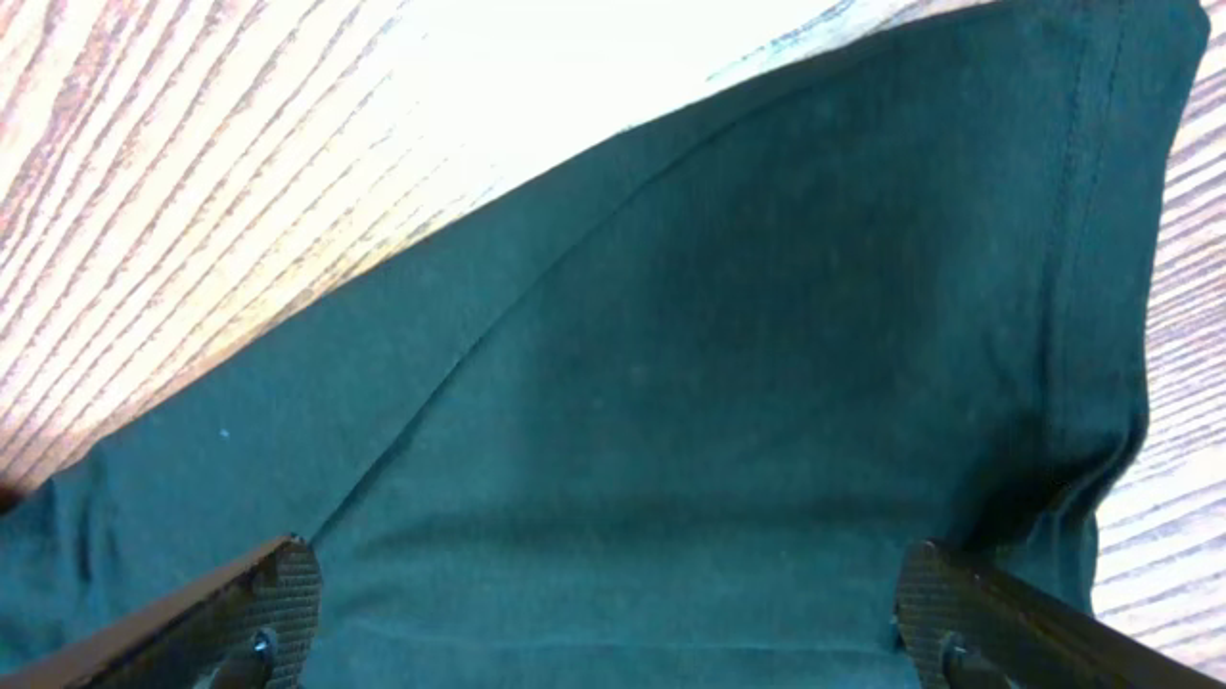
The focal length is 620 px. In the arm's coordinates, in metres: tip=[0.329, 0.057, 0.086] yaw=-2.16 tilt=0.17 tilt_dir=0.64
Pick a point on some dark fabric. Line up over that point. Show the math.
Dark fabric: at (755, 360)
Where the gripper would land: (662, 345)
Gap right in the image ≈ 0.027 m
Gap up in the image ≈ -0.002 m
Image right, in the arm's axes = (cos(yaw), sin(yaw)) = (cos(-2.16), sin(-2.16)) = (-0.556, -0.831)
Image up, in the arm's axes = (-sin(yaw), cos(yaw)) = (0.831, -0.556)
Move = gap right * image right + gap up * image up = 0.027 * (-0.556, -0.831) + (-0.002) * (0.831, -0.556) = (-0.017, -0.021) m
Goal = tip + move = (0.329, 0.057) + (-0.017, -0.021) = (0.312, 0.036) m
Distance to move = sqrt((-0.017)^2 + (-0.021)^2) = 0.027 m
Already lined up (within 0.02 m)? 0.027 >= 0.02, so no
